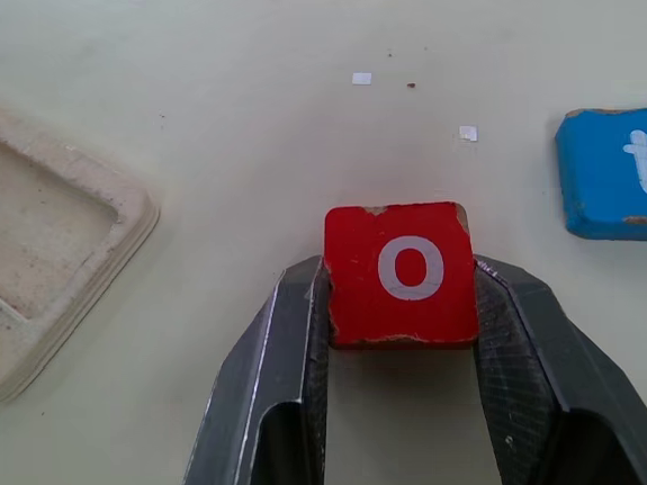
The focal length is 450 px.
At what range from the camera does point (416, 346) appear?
90 mm

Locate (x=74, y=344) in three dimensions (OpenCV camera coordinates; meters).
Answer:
(-0.061, 0.025, 0.108)

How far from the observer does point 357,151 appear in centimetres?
12.4

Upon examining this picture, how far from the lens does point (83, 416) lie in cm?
10.2

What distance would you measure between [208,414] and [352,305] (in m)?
0.041

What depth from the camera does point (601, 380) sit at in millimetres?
61

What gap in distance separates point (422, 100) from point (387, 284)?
0.063 metres

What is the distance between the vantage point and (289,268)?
3.80 inches

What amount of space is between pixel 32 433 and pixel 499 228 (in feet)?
0.399

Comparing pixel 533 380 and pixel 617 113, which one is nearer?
pixel 533 380

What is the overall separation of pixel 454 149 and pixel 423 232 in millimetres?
35

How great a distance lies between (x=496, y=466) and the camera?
84 mm

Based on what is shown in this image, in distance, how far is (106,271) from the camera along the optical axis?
0.110 meters

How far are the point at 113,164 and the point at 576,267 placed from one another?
12.7 cm

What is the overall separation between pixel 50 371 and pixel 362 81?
0.380 feet

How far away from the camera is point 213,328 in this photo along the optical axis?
0.107 meters

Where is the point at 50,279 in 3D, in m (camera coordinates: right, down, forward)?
(-0.071, 0.010, 0.113)

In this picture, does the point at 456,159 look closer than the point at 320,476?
No

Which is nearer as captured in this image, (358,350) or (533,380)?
(533,380)

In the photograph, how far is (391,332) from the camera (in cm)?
9.0

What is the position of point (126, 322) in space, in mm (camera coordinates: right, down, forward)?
(-49, 20, 110)
